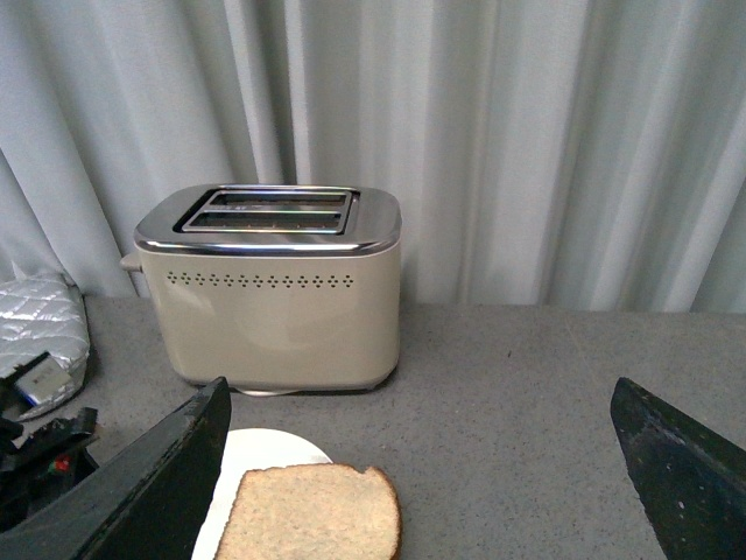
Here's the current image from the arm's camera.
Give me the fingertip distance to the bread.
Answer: 0.302 meters.
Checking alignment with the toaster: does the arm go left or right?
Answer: Left.
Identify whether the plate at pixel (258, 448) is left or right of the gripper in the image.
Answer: Left.
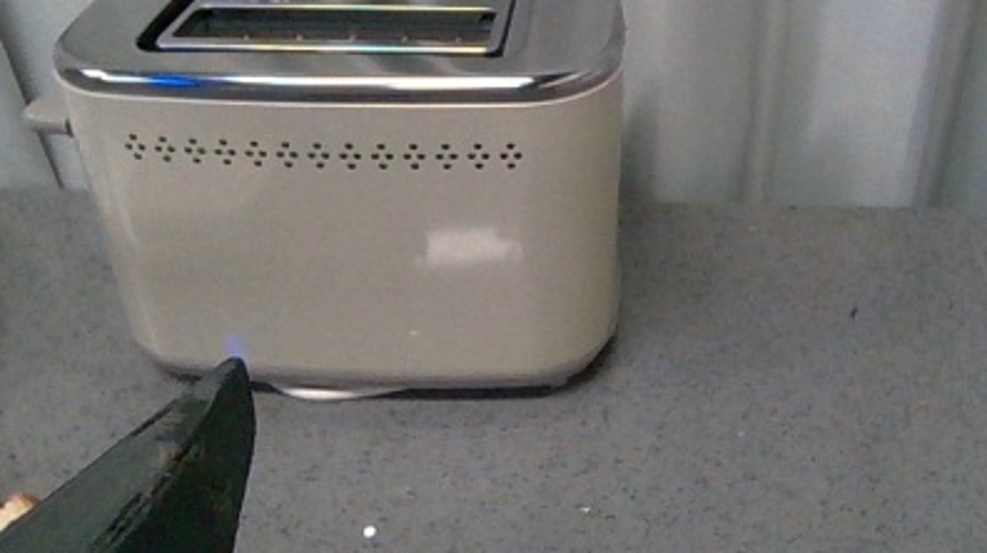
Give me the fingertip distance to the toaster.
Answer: 0.331 meters.
